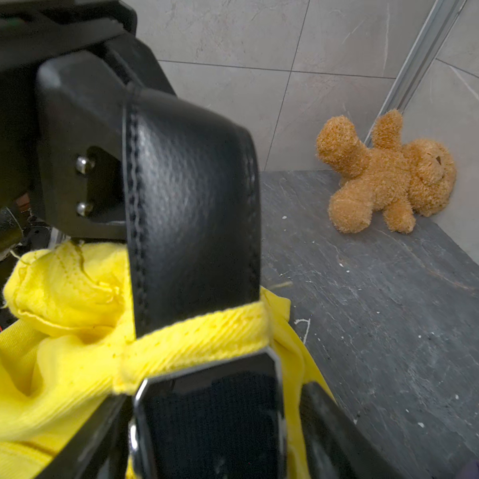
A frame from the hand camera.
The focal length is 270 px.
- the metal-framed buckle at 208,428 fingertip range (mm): 24
